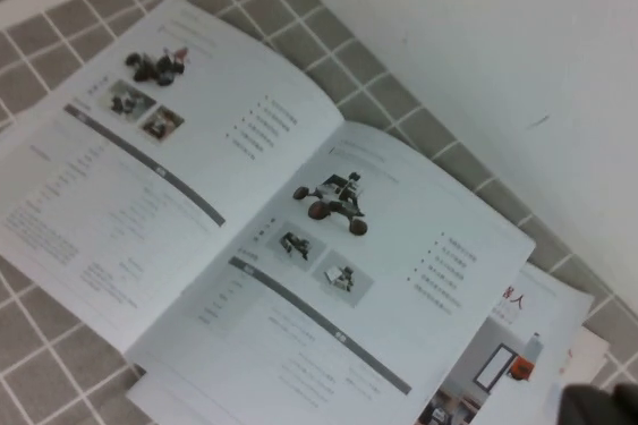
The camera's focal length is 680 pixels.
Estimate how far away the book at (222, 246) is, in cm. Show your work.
True size ≈ 40.7 cm
Opposite edges: (37, 107), (428, 400)
Size in pixels = √((428 − 37)² + (400 − 107)²) = 489 px
Distance = focal length × true size ÷ size in pixels = 680 × 40.7 ÷ 489 = 56.6 cm
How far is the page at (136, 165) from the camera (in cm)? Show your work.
True size ≈ 27.8 cm
Opposite edges: (30, 275), (256, 42)
Size in pixels = √((256 − 30)² + (275 − 42)²) = 325 px
Distance = focal length × true size ÷ size in pixels = 680 × 27.8 ÷ 325 = 58.2 cm
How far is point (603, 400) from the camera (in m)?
0.107
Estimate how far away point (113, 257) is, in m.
0.538
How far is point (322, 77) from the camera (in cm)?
63.3
